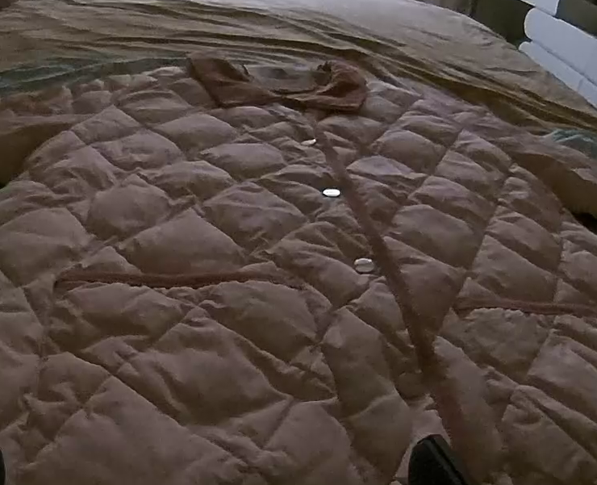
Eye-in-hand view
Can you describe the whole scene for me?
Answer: A dusky pink quilted jacket is laid out flat, front side up, with its darker collar at the far end and shiny buttons along its front edge. It rests on what looks like a bed with a rumpled brownish cover, and some white shapes show in the top right corner. The lighting is dim, and a dark gripper tip pokes in at the bottom.
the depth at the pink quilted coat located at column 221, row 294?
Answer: 0.264 metres
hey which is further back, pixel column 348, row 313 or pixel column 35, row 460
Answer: Pixel column 348, row 313
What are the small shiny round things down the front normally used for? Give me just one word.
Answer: Fastening
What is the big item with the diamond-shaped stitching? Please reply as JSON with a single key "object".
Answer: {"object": "quilted jacket"}
